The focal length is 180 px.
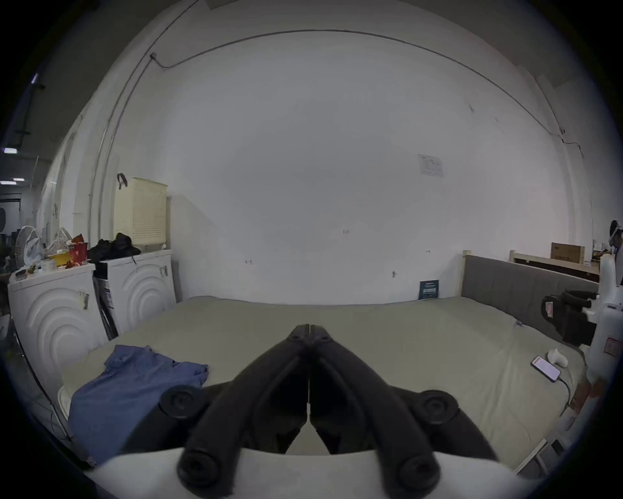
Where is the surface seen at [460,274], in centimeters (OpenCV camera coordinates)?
(114.5, 18.7, 111.1)

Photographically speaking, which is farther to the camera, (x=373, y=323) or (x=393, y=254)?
(x=393, y=254)

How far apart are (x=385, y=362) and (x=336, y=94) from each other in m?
1.667

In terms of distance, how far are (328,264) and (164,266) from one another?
1.138 meters

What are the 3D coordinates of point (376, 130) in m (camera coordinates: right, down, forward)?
(0.464, -0.856, 1.083)

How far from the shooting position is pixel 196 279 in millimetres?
1214

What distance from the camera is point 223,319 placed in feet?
2.812

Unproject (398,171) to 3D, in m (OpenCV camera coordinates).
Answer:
(0.598, -0.547, 1.106)

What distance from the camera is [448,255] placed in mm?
1136

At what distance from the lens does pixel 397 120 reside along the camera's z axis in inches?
42.00

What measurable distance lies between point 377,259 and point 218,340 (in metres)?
1.022

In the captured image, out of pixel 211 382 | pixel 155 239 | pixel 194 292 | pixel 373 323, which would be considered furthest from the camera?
pixel 194 292

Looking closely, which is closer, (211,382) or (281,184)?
(211,382)

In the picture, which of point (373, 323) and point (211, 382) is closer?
point (211, 382)

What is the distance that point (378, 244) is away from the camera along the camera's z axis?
3.781 ft

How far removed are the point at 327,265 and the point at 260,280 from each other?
0.459m

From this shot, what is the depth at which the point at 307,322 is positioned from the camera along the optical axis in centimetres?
89.5

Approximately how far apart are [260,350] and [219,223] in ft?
2.954

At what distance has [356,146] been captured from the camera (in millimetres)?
1100

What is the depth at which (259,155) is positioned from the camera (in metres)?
1.121

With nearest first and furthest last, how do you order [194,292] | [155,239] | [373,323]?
1. [373,323]
2. [155,239]
3. [194,292]

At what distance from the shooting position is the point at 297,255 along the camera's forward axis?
1.173 meters

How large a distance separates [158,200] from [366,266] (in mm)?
1555
